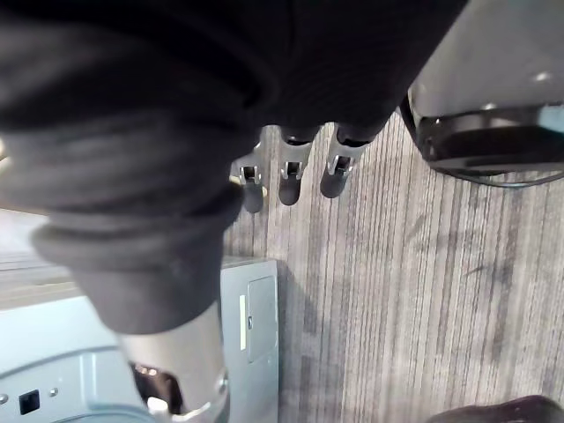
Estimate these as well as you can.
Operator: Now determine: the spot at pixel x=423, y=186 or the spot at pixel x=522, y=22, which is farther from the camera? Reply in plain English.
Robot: It's the spot at pixel x=423, y=186.
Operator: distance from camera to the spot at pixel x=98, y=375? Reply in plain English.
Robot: It's 11.7 in away.
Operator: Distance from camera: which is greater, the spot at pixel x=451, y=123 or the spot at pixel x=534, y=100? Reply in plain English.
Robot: The spot at pixel x=451, y=123, I'd say.
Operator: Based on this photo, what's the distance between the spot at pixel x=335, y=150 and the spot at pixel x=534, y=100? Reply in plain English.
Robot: approx 9.8 in
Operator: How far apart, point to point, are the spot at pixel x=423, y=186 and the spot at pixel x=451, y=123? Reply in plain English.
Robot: It comes to 6.9 in.
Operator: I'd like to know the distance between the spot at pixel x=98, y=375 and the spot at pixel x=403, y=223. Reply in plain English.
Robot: About 19.4 in apart.
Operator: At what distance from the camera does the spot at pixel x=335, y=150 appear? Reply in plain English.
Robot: About 5.3 in.
